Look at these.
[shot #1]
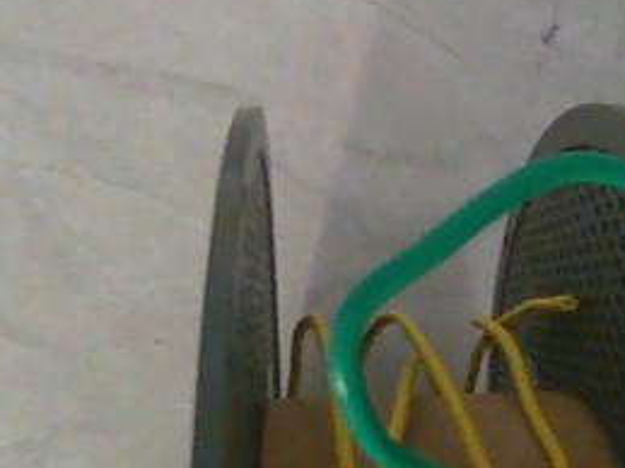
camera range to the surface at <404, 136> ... 11.4 inches.
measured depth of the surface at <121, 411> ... 11.1 inches.
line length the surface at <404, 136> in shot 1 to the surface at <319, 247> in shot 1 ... 1.7 inches.
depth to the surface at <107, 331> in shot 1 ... 11.2 inches.
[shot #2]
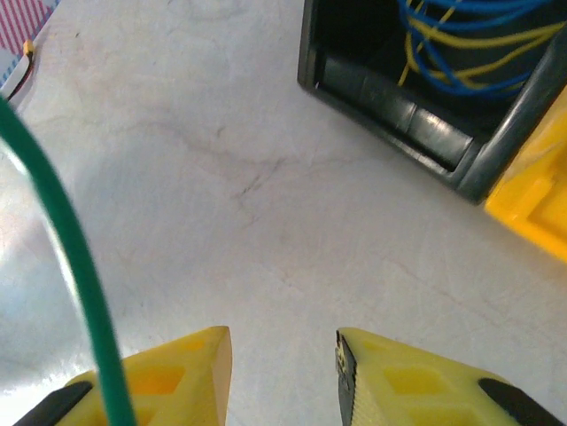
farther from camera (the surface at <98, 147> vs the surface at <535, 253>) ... The surface at <98, 147>.
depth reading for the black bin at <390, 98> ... 6.4 inches.
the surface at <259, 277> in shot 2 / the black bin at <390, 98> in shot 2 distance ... 4.9 inches.
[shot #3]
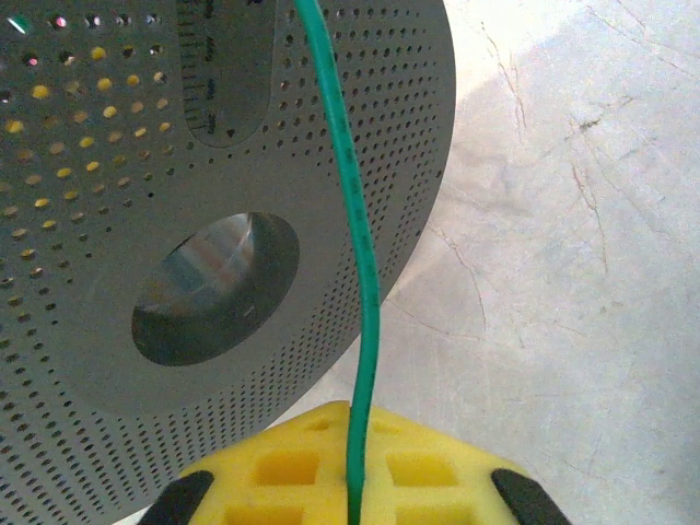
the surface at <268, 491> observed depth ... 2.3 inches.
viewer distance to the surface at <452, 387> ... 7.5 inches.
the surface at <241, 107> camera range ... 3.4 inches.
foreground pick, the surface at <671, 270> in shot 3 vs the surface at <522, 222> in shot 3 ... The surface at <671, 270> in shot 3.
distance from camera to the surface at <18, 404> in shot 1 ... 11.1 inches.
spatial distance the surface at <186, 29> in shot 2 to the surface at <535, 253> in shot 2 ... 12.6 inches.
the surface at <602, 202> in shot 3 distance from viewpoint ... 7.3 inches.
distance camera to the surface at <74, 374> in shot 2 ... 10.5 inches.
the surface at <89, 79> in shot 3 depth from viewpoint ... 2.6 inches.
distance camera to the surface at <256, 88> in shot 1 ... 11.5 inches.
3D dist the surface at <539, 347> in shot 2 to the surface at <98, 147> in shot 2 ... 14.1 inches.
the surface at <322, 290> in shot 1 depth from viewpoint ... 11.2 inches.
